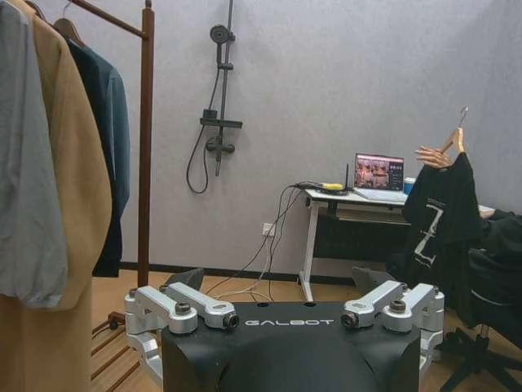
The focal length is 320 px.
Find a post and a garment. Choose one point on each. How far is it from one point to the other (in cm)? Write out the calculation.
Post: at (148, 15), depth ≈ 129.0 cm
Garment: at (33, 252), depth ≈ 66.7 cm
Difference across the image ≈ 85.5 cm
Depth difference = 129.0 - 66.7 = 62.3 cm
Distance = sqrt(difference across the image^2 + depth difference^2) = sqrt(85.5^2 + 62.3^2) = 105.8 cm
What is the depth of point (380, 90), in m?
2.20
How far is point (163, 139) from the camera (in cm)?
219.6
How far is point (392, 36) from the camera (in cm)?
214.1
